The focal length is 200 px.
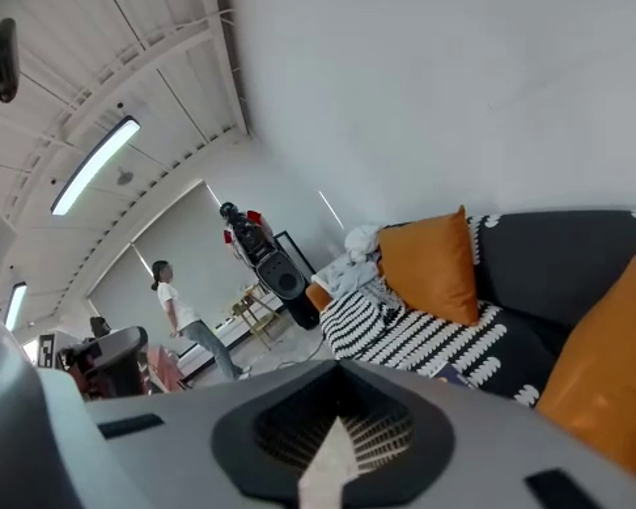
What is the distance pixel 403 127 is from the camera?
2.060ft

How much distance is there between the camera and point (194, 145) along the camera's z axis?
2.58 m

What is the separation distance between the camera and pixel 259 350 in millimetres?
2282

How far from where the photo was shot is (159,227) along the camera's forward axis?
285.7 cm

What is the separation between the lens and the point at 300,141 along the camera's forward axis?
1569 millimetres

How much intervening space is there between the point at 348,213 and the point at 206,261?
8.030 feet

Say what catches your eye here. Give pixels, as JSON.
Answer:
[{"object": "ceiling strip light", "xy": [94, 166]}]

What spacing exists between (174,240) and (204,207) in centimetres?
72.6

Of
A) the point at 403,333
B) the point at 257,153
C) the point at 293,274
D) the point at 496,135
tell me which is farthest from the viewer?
the point at 257,153

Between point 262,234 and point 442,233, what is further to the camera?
point 262,234

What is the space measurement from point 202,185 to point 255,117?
1.43 metres

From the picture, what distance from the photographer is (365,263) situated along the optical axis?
1.17 m

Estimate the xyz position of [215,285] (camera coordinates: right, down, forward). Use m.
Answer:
(-1.638, 0.486, 2.991)

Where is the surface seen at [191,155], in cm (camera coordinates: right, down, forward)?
(-202.2, -157.3, 274.8)

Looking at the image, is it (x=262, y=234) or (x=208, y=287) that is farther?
(x=208, y=287)

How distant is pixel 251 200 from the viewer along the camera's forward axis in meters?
2.95

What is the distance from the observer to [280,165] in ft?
8.83

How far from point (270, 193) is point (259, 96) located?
4.818 feet
